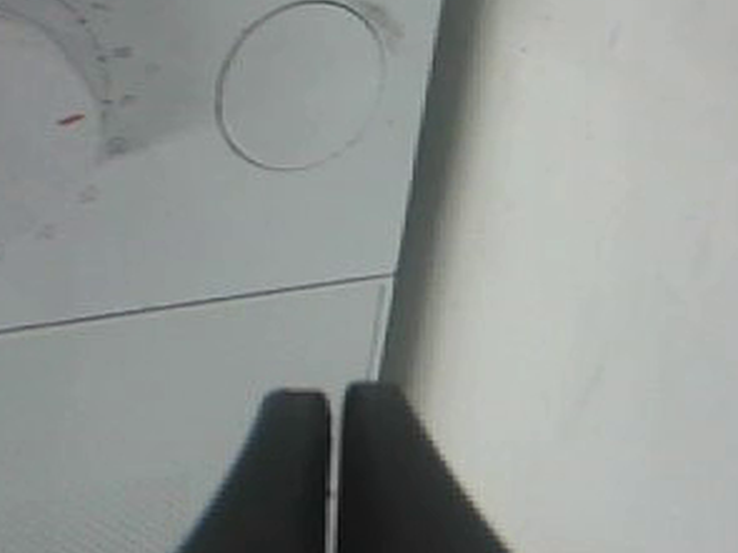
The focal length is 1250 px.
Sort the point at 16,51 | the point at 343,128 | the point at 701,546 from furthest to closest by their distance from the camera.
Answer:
the point at 343,128, the point at 701,546, the point at 16,51

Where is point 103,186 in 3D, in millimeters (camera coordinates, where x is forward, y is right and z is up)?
(230, -49, 17)

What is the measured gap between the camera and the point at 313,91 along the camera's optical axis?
24.1cm

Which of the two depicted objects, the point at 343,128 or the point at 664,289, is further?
the point at 343,128

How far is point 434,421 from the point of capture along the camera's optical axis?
0.30 metres

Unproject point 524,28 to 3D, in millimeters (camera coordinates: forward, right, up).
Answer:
(250, 31, 50)

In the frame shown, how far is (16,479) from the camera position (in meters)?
0.26

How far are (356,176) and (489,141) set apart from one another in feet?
0.10

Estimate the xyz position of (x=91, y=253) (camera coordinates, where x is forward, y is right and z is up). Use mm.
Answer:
(236, -53, 4)

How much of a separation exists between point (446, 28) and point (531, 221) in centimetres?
5.2

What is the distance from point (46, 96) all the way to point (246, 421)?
10.1 centimetres

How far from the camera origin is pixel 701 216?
0.684 ft

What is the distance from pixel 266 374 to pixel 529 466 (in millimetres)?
58

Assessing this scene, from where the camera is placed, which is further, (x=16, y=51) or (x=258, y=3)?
(x=258, y=3)

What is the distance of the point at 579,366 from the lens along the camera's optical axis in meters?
0.24

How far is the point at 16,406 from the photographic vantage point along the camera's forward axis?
24.6cm

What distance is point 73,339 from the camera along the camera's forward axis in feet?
0.80

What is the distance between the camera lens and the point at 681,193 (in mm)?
212

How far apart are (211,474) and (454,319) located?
0.06 meters

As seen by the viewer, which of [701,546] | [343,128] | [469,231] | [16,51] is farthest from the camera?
[469,231]

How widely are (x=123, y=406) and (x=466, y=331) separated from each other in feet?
0.25

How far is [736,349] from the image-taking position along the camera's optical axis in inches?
8.05

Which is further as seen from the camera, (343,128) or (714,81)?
(343,128)
